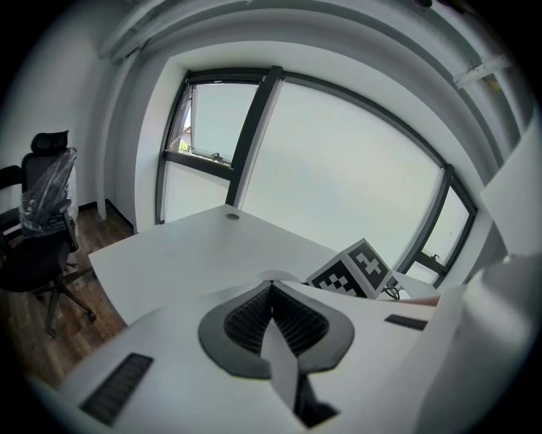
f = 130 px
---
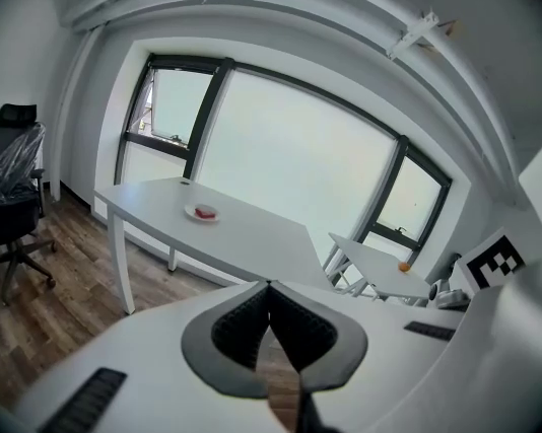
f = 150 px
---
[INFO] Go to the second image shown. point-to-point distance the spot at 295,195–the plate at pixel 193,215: 902 mm.
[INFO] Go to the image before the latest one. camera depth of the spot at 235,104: 859 mm.
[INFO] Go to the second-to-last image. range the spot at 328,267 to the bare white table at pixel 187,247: 321 mm.
